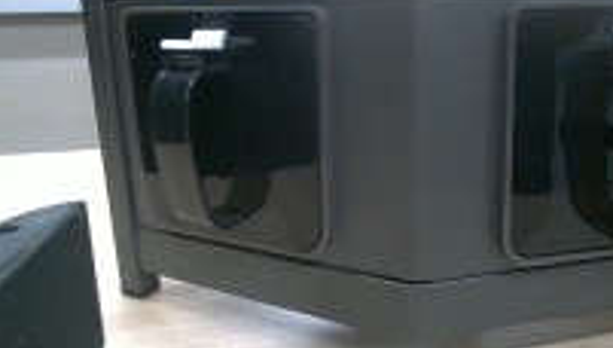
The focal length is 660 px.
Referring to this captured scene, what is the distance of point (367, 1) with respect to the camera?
0.190 meters

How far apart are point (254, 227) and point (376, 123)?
62mm

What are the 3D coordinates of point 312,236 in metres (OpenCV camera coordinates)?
(0.002, 0.021, 0.218)

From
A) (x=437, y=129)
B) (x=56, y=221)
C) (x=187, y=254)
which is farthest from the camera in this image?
(x=187, y=254)

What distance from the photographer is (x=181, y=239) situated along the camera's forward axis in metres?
0.260

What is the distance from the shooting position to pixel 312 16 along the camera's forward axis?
19.9 cm

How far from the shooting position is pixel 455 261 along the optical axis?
0.204 m

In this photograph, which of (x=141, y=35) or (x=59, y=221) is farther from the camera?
(x=141, y=35)

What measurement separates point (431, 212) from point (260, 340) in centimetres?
8.5

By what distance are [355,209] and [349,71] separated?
0.043 meters

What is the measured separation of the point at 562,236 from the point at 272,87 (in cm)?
10.5

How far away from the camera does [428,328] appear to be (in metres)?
0.204

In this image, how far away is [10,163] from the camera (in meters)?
0.504

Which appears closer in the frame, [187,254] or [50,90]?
[187,254]

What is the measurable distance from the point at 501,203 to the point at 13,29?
1467 millimetres

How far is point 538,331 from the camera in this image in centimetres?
24.3

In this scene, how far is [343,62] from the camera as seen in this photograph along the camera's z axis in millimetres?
199

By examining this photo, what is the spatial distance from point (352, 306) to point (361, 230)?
2.6 centimetres

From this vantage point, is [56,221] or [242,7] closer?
[56,221]

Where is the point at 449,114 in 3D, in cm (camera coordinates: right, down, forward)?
(4.2, -1.7, 19.3)

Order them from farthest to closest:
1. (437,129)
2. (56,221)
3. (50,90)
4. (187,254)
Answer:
(50,90) → (187,254) → (437,129) → (56,221)

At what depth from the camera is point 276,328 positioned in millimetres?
251

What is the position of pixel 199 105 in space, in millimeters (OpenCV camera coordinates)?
(-34, -22, 214)
